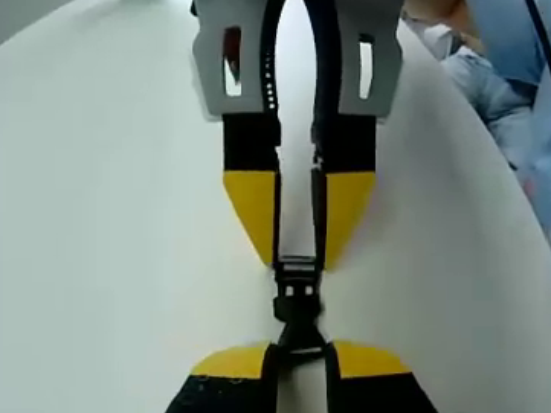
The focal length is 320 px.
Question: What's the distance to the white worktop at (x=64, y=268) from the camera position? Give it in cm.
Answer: approximately 15.6 cm

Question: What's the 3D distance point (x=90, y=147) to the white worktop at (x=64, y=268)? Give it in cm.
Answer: approximately 11.3 cm

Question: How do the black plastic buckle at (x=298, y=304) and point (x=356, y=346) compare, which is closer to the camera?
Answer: point (x=356, y=346)

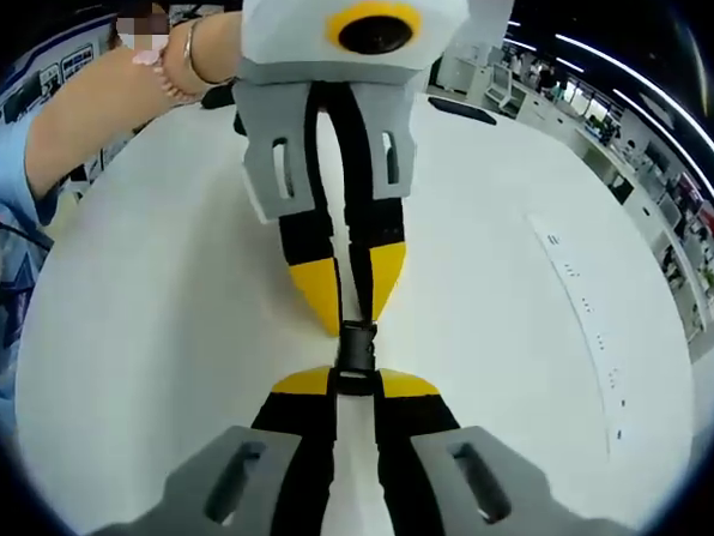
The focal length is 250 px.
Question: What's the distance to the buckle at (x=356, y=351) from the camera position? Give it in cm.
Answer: approximately 12.3 cm

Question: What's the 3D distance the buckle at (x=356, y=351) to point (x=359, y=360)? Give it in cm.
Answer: approximately 0.5 cm

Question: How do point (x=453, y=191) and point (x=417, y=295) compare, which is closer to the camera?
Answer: point (x=417, y=295)

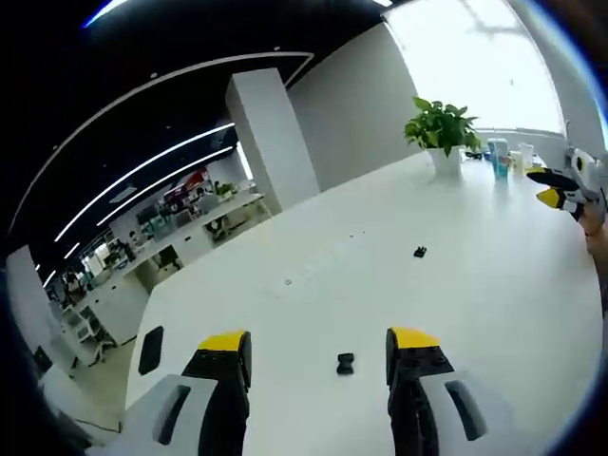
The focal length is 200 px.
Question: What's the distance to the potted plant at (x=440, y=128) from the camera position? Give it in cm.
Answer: approximately 58.6 cm

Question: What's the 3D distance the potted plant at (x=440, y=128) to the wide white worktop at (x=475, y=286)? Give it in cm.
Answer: approximately 67.0 cm

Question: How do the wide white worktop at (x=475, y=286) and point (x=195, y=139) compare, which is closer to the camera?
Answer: the wide white worktop at (x=475, y=286)

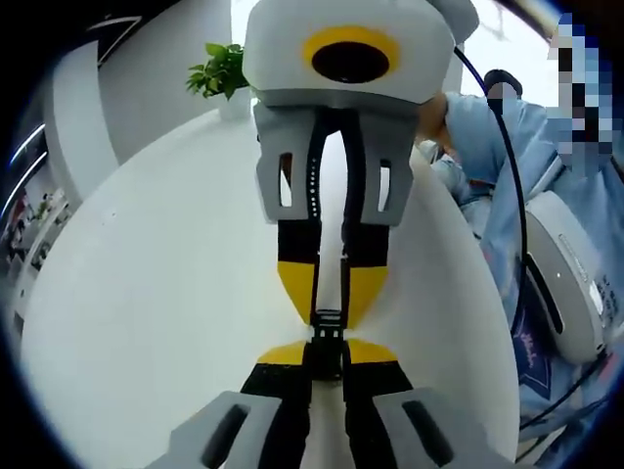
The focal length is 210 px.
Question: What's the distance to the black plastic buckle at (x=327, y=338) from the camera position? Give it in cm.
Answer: approximately 11.7 cm

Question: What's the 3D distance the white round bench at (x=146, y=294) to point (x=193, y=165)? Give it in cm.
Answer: approximately 30.1 cm

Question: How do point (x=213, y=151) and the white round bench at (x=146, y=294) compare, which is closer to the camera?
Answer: the white round bench at (x=146, y=294)

